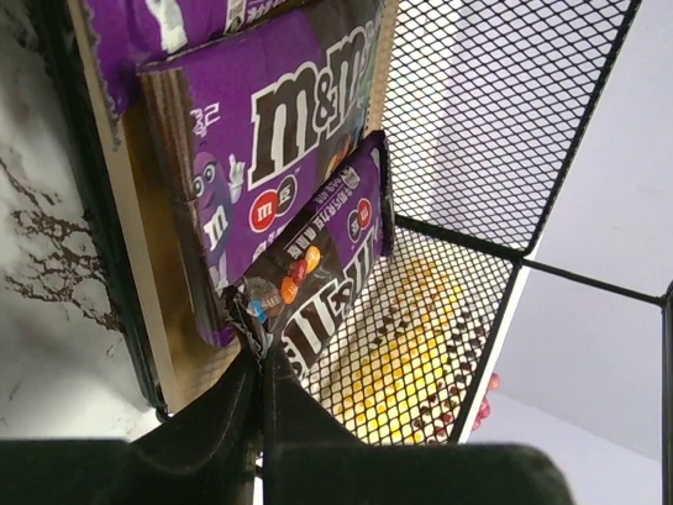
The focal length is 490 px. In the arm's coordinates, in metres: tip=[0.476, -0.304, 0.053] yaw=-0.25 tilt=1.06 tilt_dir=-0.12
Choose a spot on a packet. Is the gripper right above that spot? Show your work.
Packet: at (295, 296)
Where the gripper would land: (174, 321)
Offset right in the image ~ 0.020 m
Offset up in the image ~ 0.011 m
Image right, in the arm's axes = (cos(yaw), sin(yaw)) = (cos(-0.25), sin(-0.25)) = (0.969, -0.247)
Image up, in the arm's axes = (-sin(yaw), cos(yaw)) = (0.247, 0.969)
Move = offset right * image right + offset up * image up = 0.020 * (0.969, -0.247) + 0.011 * (0.247, 0.969) = (0.022, 0.006) m
Goal = tip + move = (0.476, -0.304) + (0.022, 0.006) = (0.498, -0.298) m
Distance to move = sqrt(0.022**2 + 0.006**2) = 0.023 m
Lined up (within 0.02 m)? 0.023 >= 0.02, so no
